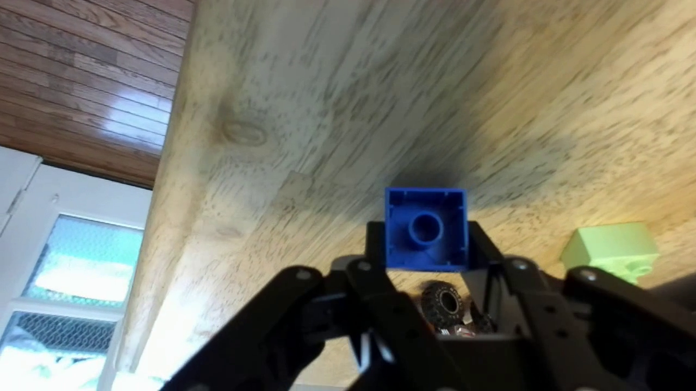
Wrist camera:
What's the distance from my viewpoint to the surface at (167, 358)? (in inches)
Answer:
It's 14.3 inches away.
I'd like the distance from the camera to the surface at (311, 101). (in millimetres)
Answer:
Roughly 132 millimetres.
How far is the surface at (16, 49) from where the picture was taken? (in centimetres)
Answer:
About 114.1 centimetres.
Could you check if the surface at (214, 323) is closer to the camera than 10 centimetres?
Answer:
no
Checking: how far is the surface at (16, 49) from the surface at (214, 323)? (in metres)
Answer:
~1.311 metres
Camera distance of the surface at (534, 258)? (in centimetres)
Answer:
About 23.1 centimetres from the camera.
